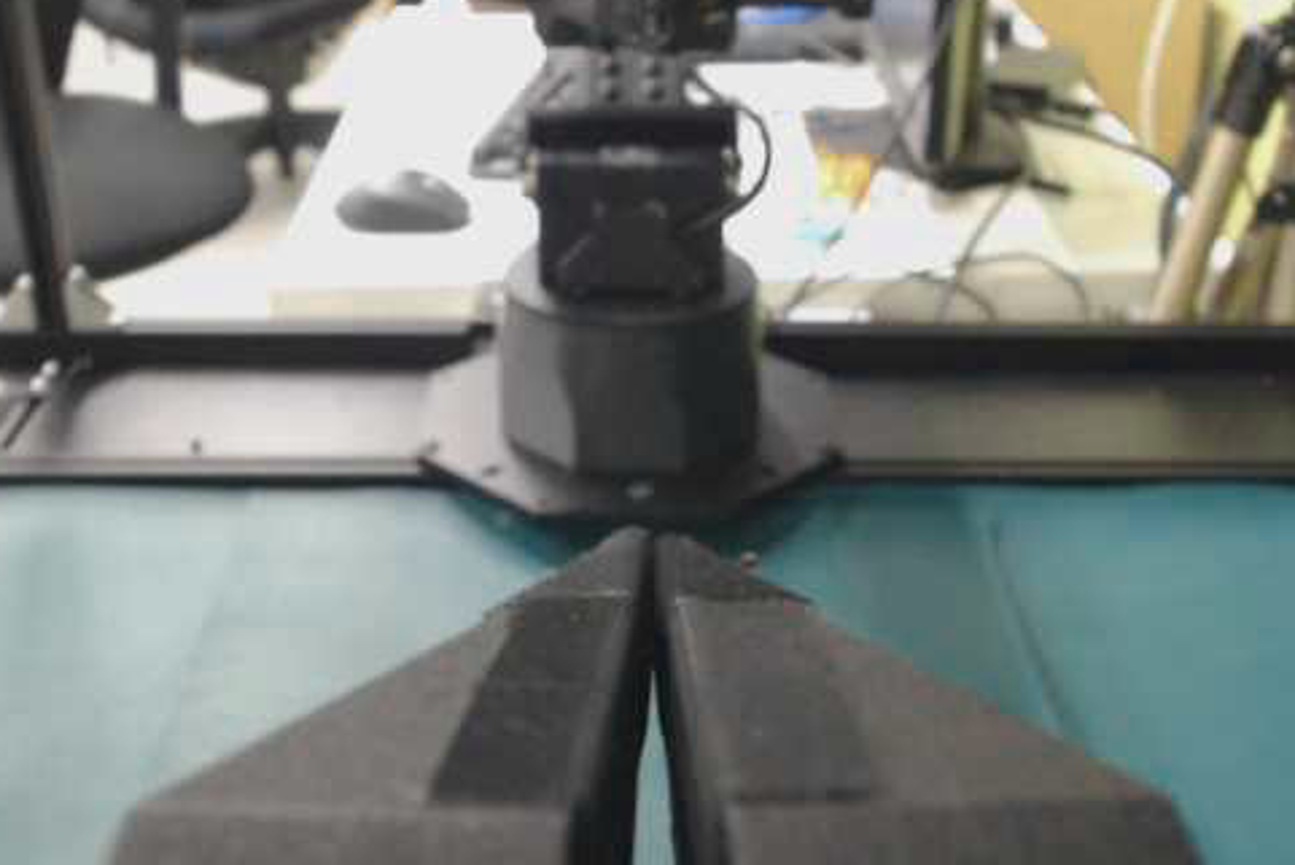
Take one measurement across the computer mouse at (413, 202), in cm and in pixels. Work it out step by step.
Physical size: about 10.2 cm
Edges: (340, 202), (467, 202)
Size in pixels = 467 - 340 = 127 px
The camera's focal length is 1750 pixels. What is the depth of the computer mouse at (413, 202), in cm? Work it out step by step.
Distance = focal length * physical size / size in pixels = 1750 * 10.2 / 127 = 140.6 cm
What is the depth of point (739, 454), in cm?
83.0
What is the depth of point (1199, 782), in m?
0.64
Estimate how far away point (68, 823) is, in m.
0.61
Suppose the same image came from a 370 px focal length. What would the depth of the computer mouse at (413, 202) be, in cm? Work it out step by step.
Distance = focal length * physical size / size in pixels = 370 * 10.2 / 127 = 29.7 cm
